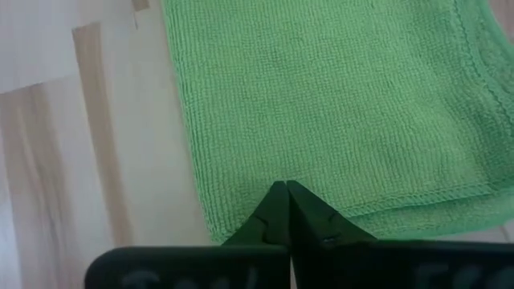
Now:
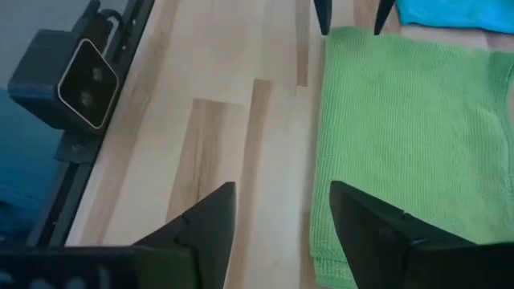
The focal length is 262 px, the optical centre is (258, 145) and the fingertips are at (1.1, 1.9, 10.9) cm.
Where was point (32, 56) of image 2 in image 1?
out of view
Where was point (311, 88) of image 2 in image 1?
[156, 7]
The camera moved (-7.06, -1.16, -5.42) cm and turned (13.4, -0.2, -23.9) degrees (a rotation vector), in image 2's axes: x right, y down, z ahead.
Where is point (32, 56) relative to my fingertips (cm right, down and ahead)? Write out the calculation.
Match in image 1: out of view, so can't triangulate
Estimated depth ≈ 13.7 cm
Right of the camera ≈ -12.0 cm
Down from the camera ≈ -4.7 cm
Offset = (right, down, depth) − fingertips = (-12.0, -4.7, 13.7) − (1.1, 1.9, 10.9) = (-13.1, -6.6, 2.8) cm
Is that point where the fingertips would close? no
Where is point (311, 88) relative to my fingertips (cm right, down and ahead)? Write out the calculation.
Match in image 1: (156, 7)
Lens distortion: small
With the camera's turn undone = (156, 7) rotated by (-13.4, 0.2, 23.9) degrees = (213, 51)
Disparity in x = 213 − 311 = -98 px
Pixels from centre = 213 − 258 = -45 px
Depth = (focal length × move right − pixels from centre × move ahead) ÷ disparity = (262 × (-7.06) − (-45) × (-5.42)) ÷ (-98) = (-1849.72 − 243.9) ÷ (-98) = -2093.62 ÷ (-98) = 21.4 cm
Right of the camera = (x − centre x) × depth ÷ focal length = (311 − 258) × 21.4 ÷ 262 = 4.3 cm
Down from the camera = (y − centre y) × depth ÷ focal length = (88 − 145) × 21.4 ÷ 262 = -4.7 cm
Offset = (right, down, depth) − fingertips = (4.3, -4.7, 21.4) − (1.1, 1.9, 10.9) = (3.2, -6.6, 10.5) cm
Is that point where the fingertips would close? no
